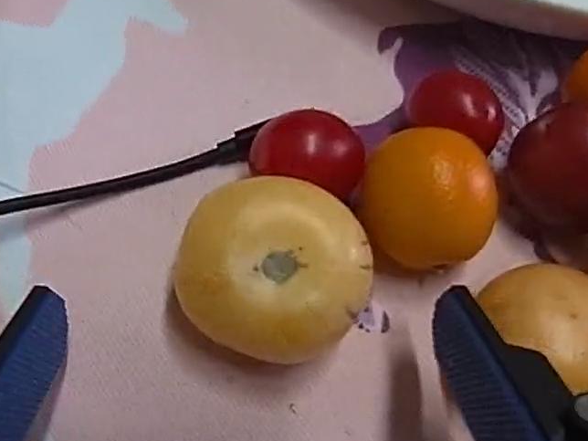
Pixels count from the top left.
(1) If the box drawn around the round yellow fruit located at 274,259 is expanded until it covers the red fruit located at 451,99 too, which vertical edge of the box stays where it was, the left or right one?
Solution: left
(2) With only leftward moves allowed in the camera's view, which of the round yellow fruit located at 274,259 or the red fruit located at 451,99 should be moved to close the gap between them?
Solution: the red fruit
